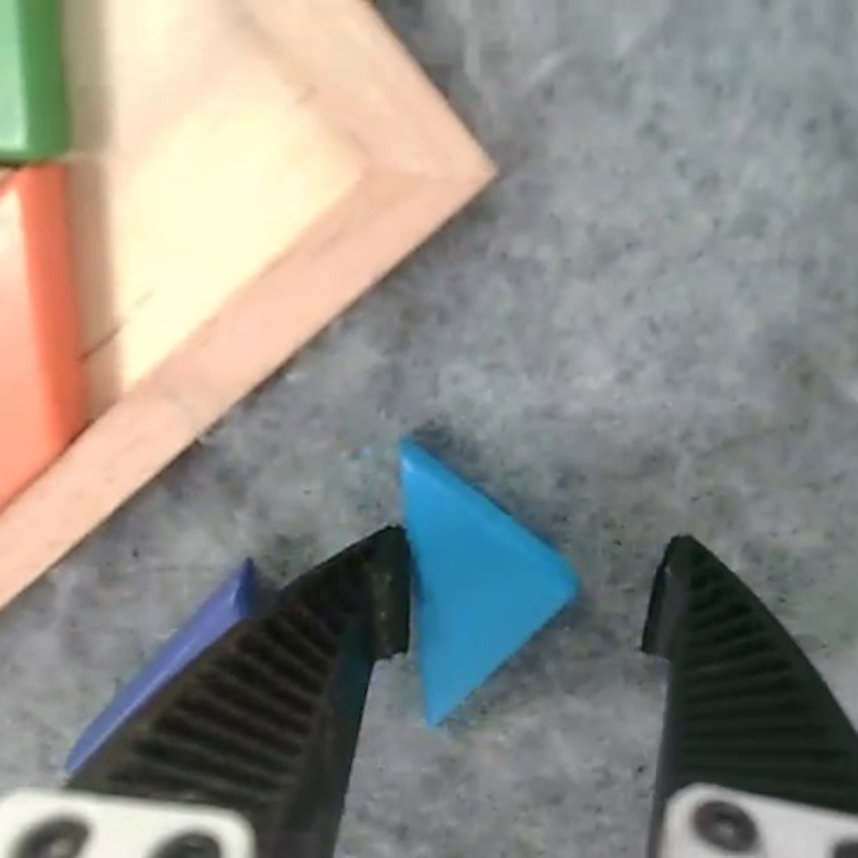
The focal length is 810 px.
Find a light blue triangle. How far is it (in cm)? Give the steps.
Location: (494, 581)
Endpoints: (415, 583), (571, 570)
Size in the image = √((571 - 415)² + (583 - 570)²) = 157 px
True size ≈ 2.3 cm
Depth = focal length · true size / size in the image = 810 · 2.3 / 157 = 11.9 cm
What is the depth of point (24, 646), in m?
0.13
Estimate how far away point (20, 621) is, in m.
0.13
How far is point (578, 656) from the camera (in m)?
0.13
